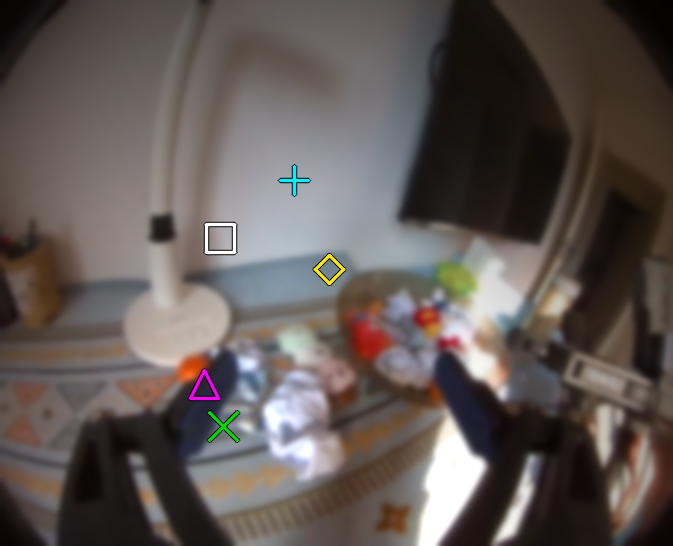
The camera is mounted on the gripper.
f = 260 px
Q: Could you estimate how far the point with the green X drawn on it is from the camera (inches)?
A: Its depth is about 8.5 inches.
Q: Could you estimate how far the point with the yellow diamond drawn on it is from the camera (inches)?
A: Maybe 19.5 inches.
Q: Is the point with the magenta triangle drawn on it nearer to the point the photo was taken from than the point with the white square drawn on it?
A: yes
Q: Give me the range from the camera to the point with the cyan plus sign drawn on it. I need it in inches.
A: Roughly 15.4 inches.
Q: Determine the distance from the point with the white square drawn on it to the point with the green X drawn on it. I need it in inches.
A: Around 11.2 inches.
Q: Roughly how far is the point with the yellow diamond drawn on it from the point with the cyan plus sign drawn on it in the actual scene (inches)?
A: approx 7.1 inches
